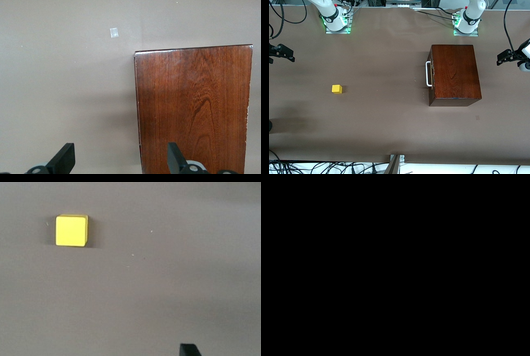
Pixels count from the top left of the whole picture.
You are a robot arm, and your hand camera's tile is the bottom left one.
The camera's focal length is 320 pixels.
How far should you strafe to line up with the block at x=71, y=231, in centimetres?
5.1 left
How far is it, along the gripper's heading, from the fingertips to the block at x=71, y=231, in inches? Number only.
14.7
